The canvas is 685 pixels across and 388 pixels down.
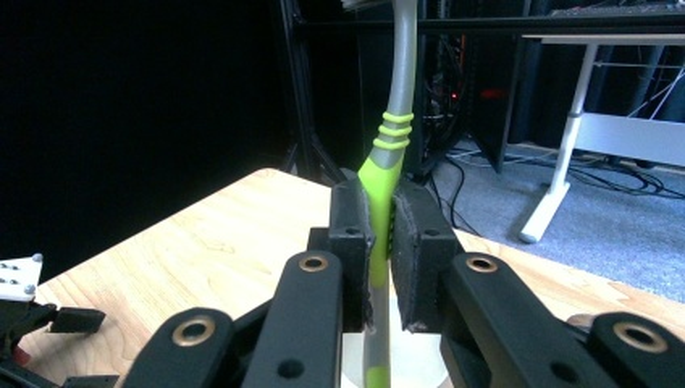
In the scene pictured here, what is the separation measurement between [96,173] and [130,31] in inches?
15.39

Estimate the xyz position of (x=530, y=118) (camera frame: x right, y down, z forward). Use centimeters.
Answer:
(105.4, -41.7, 195.1)

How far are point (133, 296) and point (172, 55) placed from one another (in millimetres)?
868

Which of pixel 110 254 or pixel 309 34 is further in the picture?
pixel 309 34

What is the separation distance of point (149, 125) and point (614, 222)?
68.00 inches

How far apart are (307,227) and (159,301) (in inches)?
7.97

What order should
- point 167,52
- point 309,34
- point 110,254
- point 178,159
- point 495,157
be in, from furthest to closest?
point 495,157 > point 309,34 > point 178,159 > point 167,52 > point 110,254

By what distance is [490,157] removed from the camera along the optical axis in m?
1.708

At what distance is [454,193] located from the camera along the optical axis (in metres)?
1.703

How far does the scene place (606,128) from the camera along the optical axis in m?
1.356

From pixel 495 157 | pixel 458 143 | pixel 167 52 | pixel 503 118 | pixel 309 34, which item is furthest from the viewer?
pixel 458 143

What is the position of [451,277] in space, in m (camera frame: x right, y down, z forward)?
(0.022, 0.017, 0.071)

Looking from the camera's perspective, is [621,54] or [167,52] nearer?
[167,52]

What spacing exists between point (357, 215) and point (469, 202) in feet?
5.400

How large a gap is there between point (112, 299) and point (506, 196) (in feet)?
5.292

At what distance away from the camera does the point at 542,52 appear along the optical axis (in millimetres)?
1777

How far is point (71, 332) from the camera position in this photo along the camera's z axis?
13.64 inches

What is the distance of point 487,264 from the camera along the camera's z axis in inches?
2.78

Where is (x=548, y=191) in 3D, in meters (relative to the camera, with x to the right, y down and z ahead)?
(0.932, -0.009, 1.577)

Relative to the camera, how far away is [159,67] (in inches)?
40.01

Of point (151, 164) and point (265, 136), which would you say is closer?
point (151, 164)

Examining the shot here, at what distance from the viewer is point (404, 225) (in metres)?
0.086

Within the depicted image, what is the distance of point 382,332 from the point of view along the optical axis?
0.343 ft
